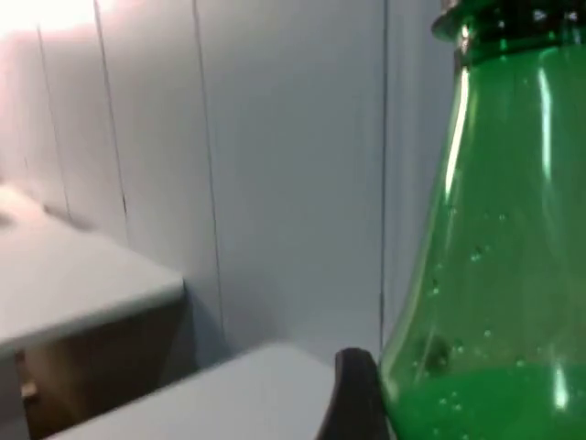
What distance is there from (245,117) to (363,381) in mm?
783

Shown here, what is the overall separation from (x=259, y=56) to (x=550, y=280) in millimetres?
749

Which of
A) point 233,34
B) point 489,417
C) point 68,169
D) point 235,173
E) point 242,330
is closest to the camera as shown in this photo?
point 489,417

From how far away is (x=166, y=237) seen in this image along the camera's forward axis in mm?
1161

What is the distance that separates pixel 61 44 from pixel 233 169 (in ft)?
2.361

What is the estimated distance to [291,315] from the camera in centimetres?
87.2

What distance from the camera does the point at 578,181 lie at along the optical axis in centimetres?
9.3

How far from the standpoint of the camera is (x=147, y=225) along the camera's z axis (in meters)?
1.214

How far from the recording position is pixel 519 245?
0.307ft

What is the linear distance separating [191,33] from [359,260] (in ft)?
1.558

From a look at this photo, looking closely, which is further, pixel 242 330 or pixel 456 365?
pixel 242 330

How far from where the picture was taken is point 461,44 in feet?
0.322

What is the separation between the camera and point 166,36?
972 millimetres

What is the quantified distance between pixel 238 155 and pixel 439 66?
0.395 meters

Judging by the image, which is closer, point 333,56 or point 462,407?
point 462,407

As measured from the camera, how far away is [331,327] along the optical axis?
2.631ft

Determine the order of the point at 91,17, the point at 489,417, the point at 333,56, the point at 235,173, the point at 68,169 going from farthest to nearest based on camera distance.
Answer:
the point at 68,169
the point at 91,17
the point at 235,173
the point at 333,56
the point at 489,417

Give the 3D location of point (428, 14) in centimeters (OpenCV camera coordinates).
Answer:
(13.7, -22.4, 56.8)

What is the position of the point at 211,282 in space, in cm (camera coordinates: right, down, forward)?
(-15.1, 8.8, 105.1)

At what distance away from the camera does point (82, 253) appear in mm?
1328

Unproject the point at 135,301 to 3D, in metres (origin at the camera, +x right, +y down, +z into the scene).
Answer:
(-0.299, 0.125, 1.075)

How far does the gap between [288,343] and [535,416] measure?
0.820 meters

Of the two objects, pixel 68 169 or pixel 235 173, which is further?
pixel 68 169
